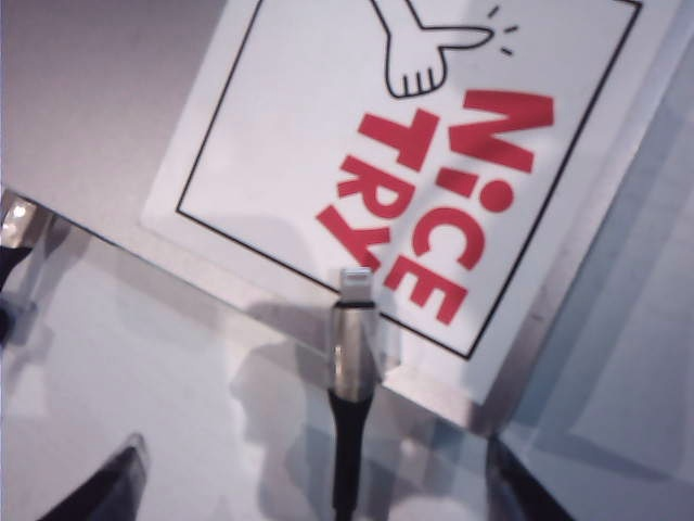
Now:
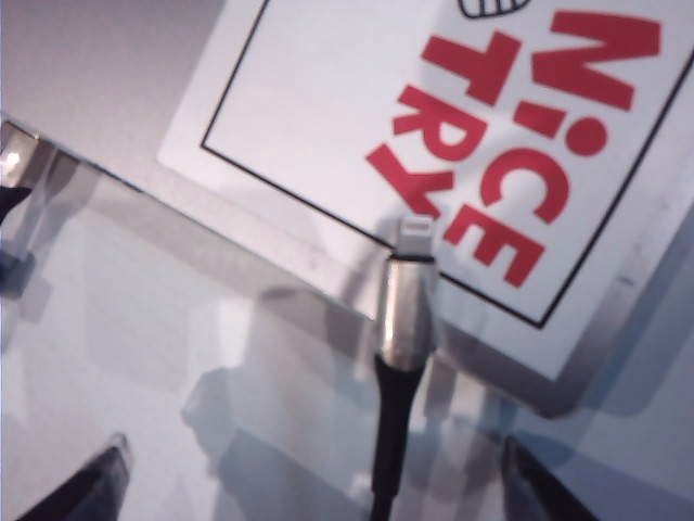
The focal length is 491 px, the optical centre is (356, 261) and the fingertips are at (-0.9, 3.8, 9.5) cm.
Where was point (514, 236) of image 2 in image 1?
[442, 281]
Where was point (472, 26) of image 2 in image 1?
[398, 105]
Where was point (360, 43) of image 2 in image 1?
[307, 120]
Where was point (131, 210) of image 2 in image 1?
[122, 263]
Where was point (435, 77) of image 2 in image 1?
[370, 148]
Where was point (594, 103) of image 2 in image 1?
[502, 168]
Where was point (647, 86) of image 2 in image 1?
[545, 152]
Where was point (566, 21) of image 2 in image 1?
[475, 98]
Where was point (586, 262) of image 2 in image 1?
[502, 301]
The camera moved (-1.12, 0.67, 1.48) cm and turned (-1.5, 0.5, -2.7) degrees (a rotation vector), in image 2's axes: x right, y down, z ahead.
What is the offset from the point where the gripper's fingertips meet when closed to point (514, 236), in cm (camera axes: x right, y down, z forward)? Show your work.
Match in image 1: (442, 281)
Lens distortion: small
With the camera's turn undone = (442, 281) rotated by (1.5, -0.5, 2.7) degrees = (437, 272)
Disparity in x = 437 − 514 = -77 px
Pixels from centre = 437 − 356 = 81 px
Depth = (focal length × move right − pixels from centre × move ahead) ÷ disparity = (491 × (-1.12) − 81 × 1.48) ÷ (-77) = (-549.92 − 119.88) ÷ (-77) = -669.8 ÷ (-77) = 8.7 cm
Right of the camera = (x − centre x) × depth ÷ focal length = (514 − 356) × 8.7 ÷ 491 = 2.8 cm
Down from the camera = (y − centre y) × depth ÷ focal length = (236 − 261) × 8.7 ÷ 491 = -0.4 cm
Offset = (right, down, depth) − fingertips = (2.8, -0.4, 8.7) − (-0.9, 3.8, 9.5) = (3.7, -4.2, -0.8) cm
If I closed now, would that point be between the fingertips? no
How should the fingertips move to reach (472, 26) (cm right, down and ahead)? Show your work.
Match in image 1: (398, 105)
Lens distortion: small
With the camera's turn undone = (398, 105) rotated by (1.5, -0.5, 2.7) degrees = (402, 93)
Disparity in x = 402 − 472 = -70 px
Pixels from centre = 402 − 356 = 46 px
Depth = (focal length × move right − pixels from centre × move ahead) ÷ disparity = (491 × (-1.12) − 46 × 1.48) ÷ (-70) = (-549.92 − 68.08) ÷ (-70) = -618 ÷ (-70) = 8.8 cm
Right of the camera = (x − centre x) × depth ÷ focal length = (472 − 356) × 8.8 ÷ 491 = 2.1 cm
Down from the camera = (y − centre y) × depth ÷ focal length = (26 − 261) × 8.8 ÷ 491 = -4.2 cm
Offset = (right, down, depth) − fingertips = (2.1, -4.2, 8.8) − (-0.9, 3.8, 9.5) = (3.0, -8.0, -0.7) cm
If I closed now, would that point be between the fingertips? no
